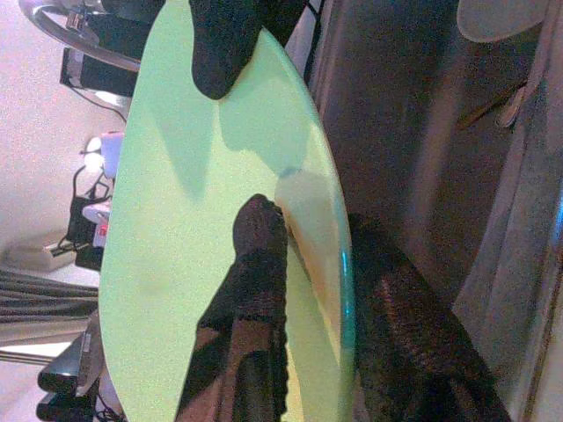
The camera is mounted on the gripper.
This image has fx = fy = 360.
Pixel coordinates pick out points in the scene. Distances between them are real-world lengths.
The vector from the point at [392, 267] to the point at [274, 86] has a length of 7 cm.
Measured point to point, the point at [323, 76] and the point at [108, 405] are 59 cm apart.
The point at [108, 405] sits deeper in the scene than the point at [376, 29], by 9 cm.
